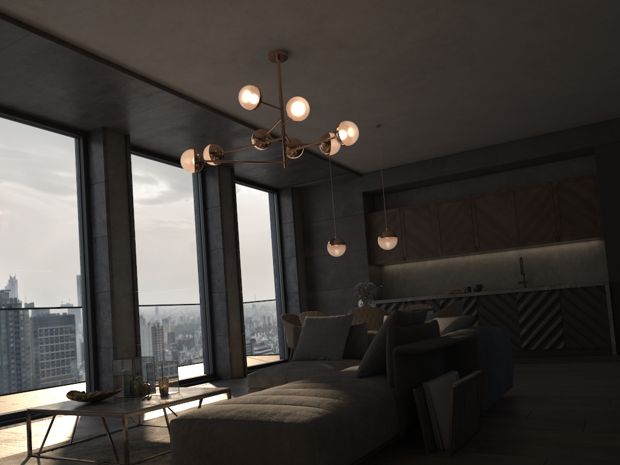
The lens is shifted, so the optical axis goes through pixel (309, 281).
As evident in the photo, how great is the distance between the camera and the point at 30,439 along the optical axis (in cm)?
343

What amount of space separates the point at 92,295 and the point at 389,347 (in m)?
3.94

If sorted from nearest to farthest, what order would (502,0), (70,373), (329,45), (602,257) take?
(502,0)
(329,45)
(70,373)
(602,257)

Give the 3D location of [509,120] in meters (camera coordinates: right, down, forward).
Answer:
(2.52, -2.03, 6.76)

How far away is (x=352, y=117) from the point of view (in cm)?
624

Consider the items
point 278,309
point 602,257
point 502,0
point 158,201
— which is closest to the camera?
point 502,0

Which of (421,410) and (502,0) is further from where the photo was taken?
(502,0)

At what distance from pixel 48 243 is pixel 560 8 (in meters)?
5.14

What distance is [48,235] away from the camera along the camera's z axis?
216 inches

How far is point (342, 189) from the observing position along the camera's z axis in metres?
9.00

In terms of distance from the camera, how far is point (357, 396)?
2.75 meters

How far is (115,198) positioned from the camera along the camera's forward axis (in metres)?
5.94

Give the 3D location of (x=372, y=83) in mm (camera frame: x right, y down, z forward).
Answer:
(621, -1985, 5352)

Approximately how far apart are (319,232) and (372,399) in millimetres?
6598

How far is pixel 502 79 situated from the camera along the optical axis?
18.0ft

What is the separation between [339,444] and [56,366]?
4.10 metres

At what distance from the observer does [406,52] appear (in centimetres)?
476

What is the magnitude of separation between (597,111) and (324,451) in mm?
6313

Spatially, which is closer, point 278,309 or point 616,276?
point 616,276

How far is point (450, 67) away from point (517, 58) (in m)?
0.62

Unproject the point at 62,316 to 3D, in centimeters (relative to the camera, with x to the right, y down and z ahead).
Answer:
(-256, 36, 554)

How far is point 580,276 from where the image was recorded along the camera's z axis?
7.58 meters

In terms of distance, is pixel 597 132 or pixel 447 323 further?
pixel 597 132
